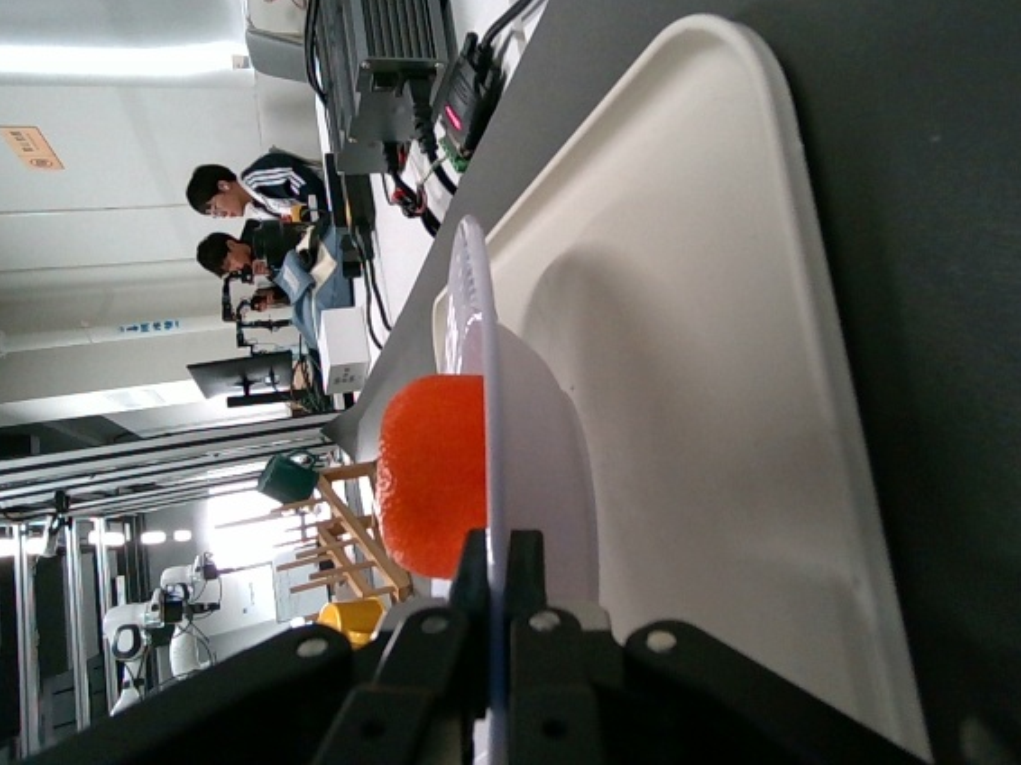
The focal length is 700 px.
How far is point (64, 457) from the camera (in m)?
1.263
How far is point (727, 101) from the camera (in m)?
0.172
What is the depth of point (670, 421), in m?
0.217
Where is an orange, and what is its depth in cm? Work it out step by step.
Location: (430, 471)
Endpoints: (432, 376), (432, 576)
Apparent span = 576 − 376 = 200 px
True span ≈ 6.2 cm
Depth = focal length × true span ÷ apparent span = 700 × 6.2 ÷ 200 = 21.7 cm
